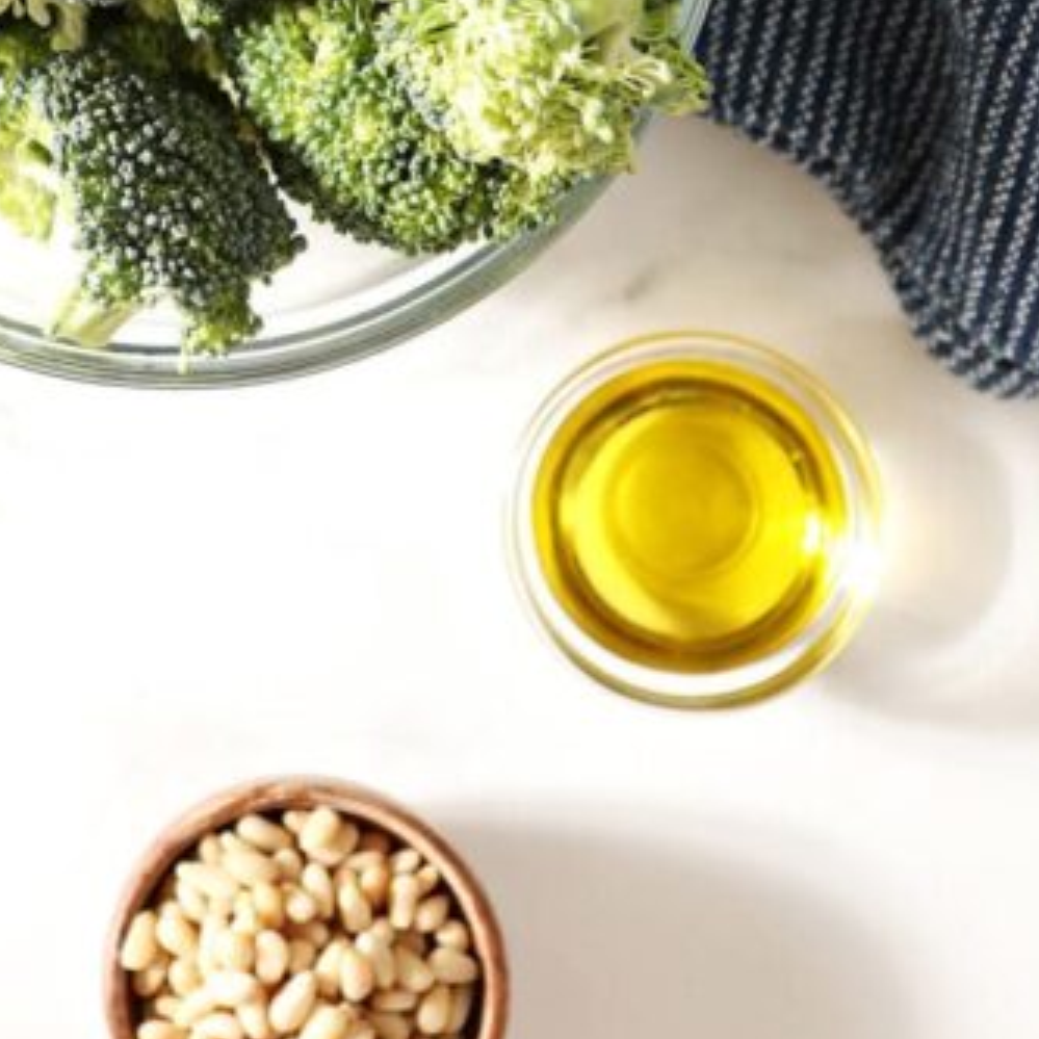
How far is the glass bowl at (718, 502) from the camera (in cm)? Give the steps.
Opposite edges: (697, 338), (697, 710)
True span ≈ 7.3 cm
Span in pixels = 710 − 338 = 372 px
Focal length ≈ 5420 px
Distance from the camera = focal length × true span ÷ span in pixels = 5420 × 7.3 ÷ 372 = 106.4 cm
